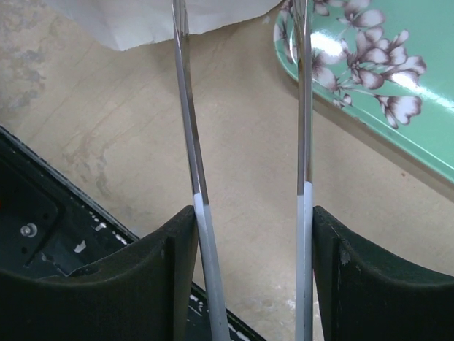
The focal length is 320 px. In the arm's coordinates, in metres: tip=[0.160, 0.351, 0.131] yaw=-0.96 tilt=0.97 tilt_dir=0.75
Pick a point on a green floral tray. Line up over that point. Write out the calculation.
Green floral tray: pixel (428, 69)
Spot straight below the gripper: (284, 207)
Error right in the image ≈ 0.115 m
Error up in the image ≈ 0.107 m
Image right, in the arm's axes = (cos(yaw), sin(yaw)) = (cos(-0.96), sin(-0.96)) = (0.574, -0.819)
Image up, in the arm's axes = (-sin(yaw), cos(yaw)) = (0.819, 0.574)
Move = error right × image right + error up × image up = 0.115 × (0.574, -0.819) + 0.107 × (0.819, 0.574) = (0.154, -0.033) m
Goal = tip + move = (0.160, 0.351) + (0.154, -0.033) = (0.314, 0.318) m
Length of the move = √(0.154² + (-0.033)²) = 0.157 m
Lined up to begin with (within 0.02 m)? 0.157 ≥ 0.02, so no
